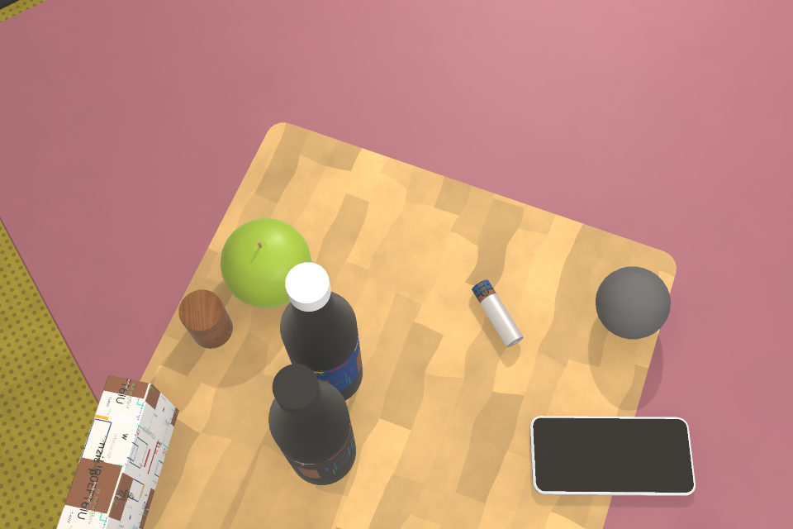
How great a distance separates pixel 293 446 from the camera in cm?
63.1

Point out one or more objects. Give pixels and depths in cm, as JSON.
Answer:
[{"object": "phone", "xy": [611, 455], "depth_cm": 76.9}, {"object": "ball", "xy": [633, 302], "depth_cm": 76.5}]

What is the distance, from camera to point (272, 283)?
770 mm

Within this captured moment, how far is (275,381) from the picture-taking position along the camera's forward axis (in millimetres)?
566

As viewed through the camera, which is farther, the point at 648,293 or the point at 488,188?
the point at 488,188

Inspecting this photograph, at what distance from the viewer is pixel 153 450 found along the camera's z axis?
739mm

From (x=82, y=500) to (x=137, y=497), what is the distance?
61mm

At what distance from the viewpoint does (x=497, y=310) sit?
810mm

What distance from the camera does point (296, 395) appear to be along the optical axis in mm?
563

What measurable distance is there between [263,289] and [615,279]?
1.033 ft

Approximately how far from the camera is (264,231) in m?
0.779

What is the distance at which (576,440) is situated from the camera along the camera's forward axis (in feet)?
2.540

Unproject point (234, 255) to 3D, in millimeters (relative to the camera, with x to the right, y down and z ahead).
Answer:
(-144, -8, 774)

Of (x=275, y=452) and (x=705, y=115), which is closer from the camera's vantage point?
(x=275, y=452)

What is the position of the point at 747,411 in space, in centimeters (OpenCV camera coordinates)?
(32.0, 13.4, 79.3)

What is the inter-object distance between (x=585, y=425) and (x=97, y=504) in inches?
16.37

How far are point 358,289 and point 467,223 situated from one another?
12.8 cm

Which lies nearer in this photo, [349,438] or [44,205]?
[349,438]
